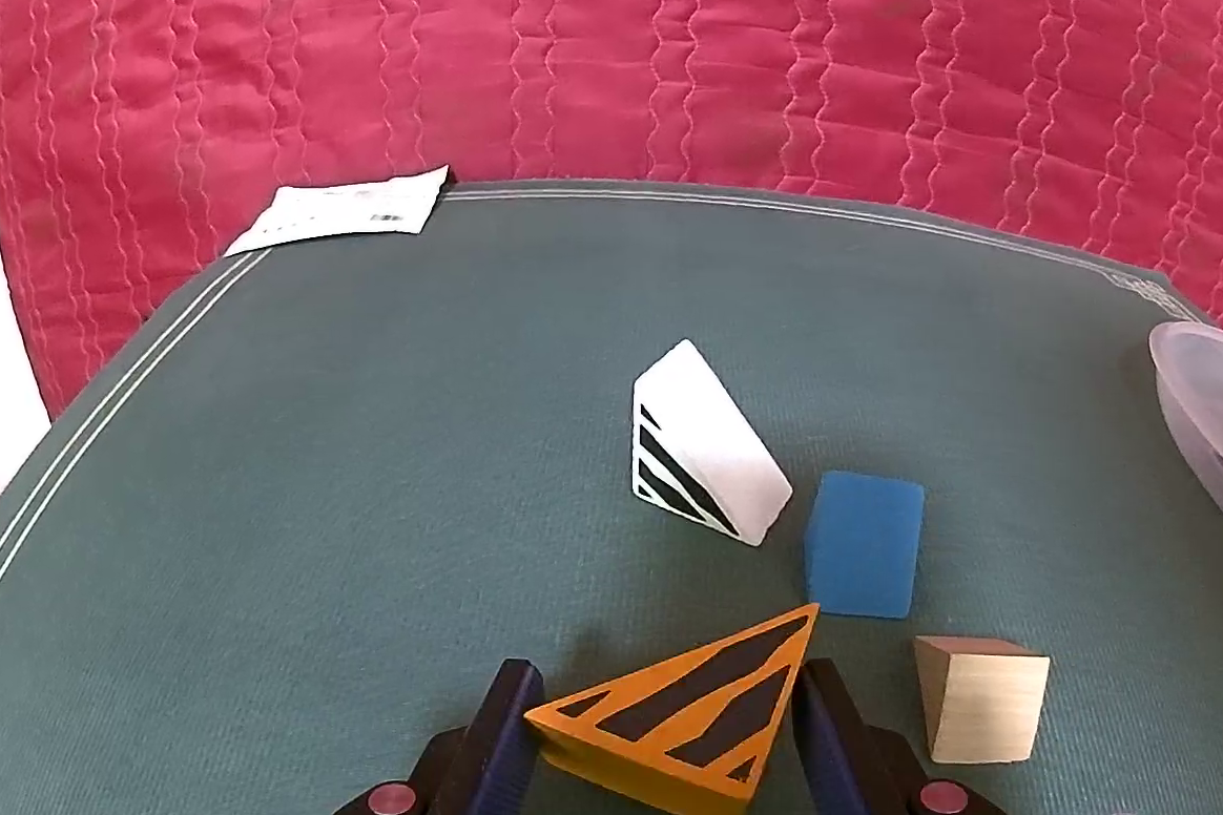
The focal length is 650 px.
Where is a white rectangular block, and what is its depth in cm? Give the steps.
Position in the image: (701, 465)
Edge pixels: (637, 379), (753, 545)
Span in pixels = sqrt((753 - 637)^2 + (545 - 379)^2) = 203 px
Physical span: about 5.8 cm
Distance from the camera = focal length * physical span / span in pixels = 650 * 5.8 / 203 = 18.6 cm
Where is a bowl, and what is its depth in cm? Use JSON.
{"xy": [1221, 385], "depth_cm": 28.8}
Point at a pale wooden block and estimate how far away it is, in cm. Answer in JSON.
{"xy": [981, 688], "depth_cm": 13.9}
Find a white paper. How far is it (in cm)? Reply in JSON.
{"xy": [392, 205], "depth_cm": 37.3}
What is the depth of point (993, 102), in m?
0.394
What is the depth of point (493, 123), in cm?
39.9
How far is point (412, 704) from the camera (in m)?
0.144
